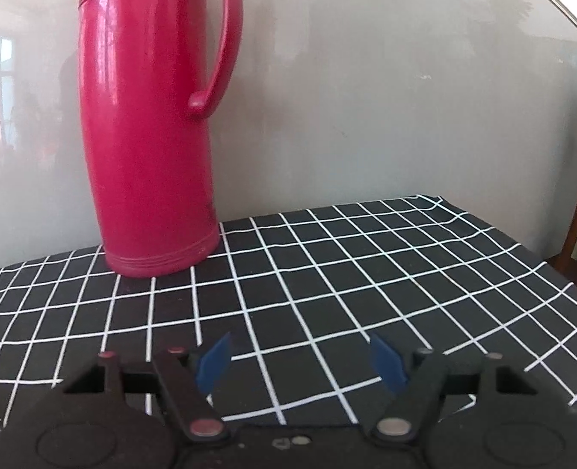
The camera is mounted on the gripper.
**Question:** I want to know how far the surface at (160, 277) is from the camera.
**Answer:** 28.6 cm.

**Question:** I want to know how far the surface at (336, 20) is from the camera.
**Answer:** 35.3 cm.

**Question:** I want to know how far the surface at (151, 78) is from the camera.
**Answer:** 22.6 cm.

**Question:** I want to know how far the surface at (211, 244) is from the camera.
**Answer:** 32.6 cm.

**Question:** I want to know how far the surface at (308, 301) is from the camera.
**Answer:** 25.7 cm.

**Question:** I want to know how far the surface at (270, 180) is from the camera.
**Answer:** 41.9 cm.

